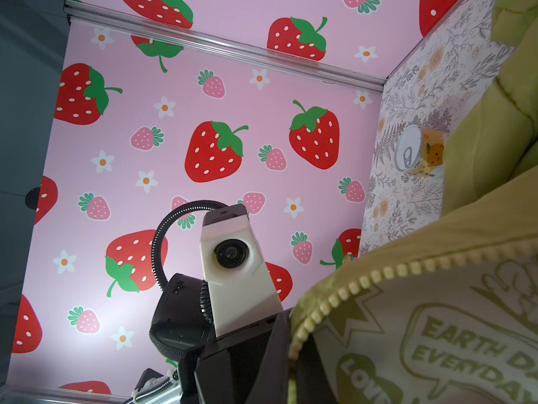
[INFO] the small printed can offset from fingertips: Right 8.0 inches, then up 0.1 inches, then forward 11.2 inches
